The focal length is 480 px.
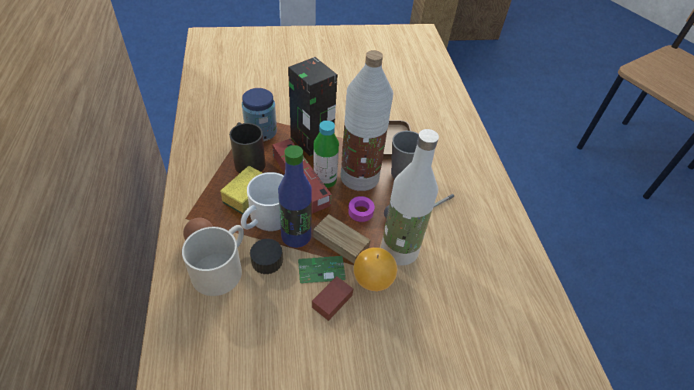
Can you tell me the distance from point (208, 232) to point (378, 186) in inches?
15.14

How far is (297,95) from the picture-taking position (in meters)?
1.013

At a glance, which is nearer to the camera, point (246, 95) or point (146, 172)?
point (246, 95)

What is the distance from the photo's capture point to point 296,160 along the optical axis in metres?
0.775

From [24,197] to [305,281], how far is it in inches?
20.19

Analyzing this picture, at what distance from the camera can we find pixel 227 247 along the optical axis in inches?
34.94

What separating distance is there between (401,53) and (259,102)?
1.810ft

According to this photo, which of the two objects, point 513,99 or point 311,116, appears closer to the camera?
point 311,116

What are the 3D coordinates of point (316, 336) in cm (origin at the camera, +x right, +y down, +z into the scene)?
(-5.2, 24.3, 81.6)

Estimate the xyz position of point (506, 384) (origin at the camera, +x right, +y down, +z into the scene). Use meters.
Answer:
(0.263, 0.311, 0.783)

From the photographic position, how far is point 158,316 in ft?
2.698

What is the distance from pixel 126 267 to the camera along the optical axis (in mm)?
1340

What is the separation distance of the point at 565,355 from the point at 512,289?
0.143 m

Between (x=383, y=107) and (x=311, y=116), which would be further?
(x=311, y=116)

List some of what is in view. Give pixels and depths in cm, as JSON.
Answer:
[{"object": "bottle", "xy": [365, 124], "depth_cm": 90.0}, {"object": "block", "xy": [341, 238], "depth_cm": 92.1}]

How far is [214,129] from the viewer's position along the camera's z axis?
1.143 metres

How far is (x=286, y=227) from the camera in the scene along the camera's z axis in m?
0.891

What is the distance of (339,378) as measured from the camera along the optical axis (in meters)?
0.773
